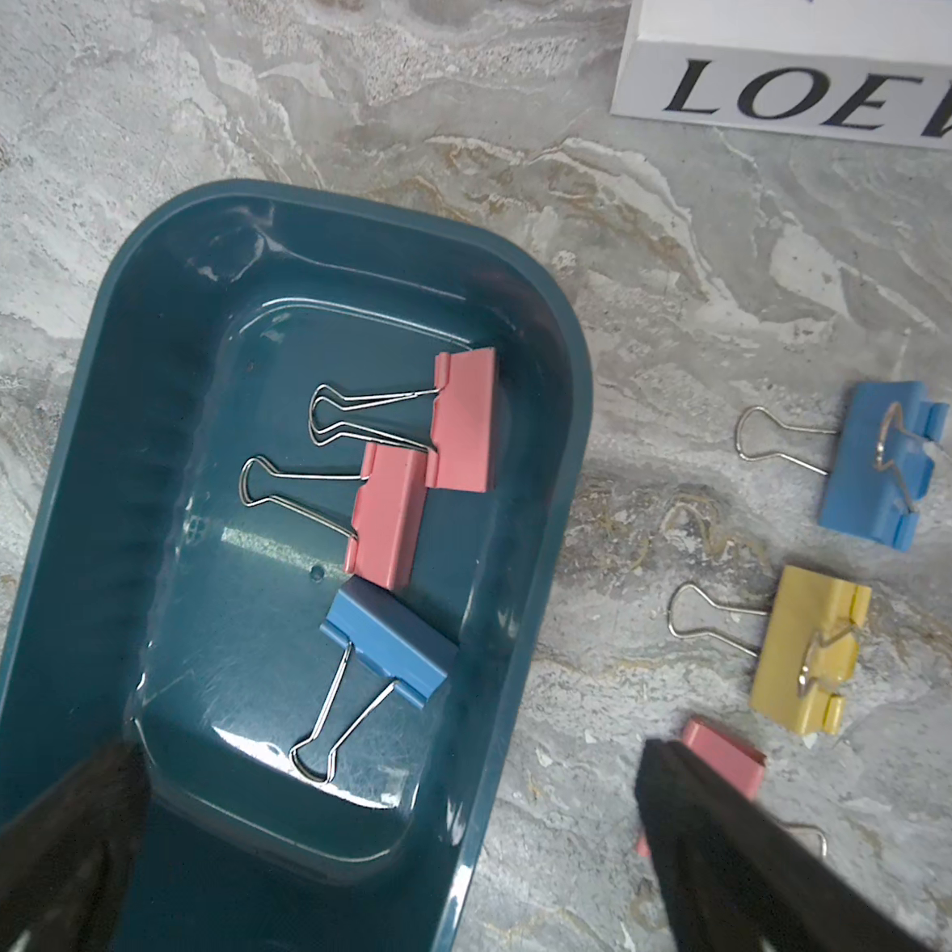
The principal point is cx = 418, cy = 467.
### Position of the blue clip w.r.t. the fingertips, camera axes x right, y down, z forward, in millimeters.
(-5, 16, 114)

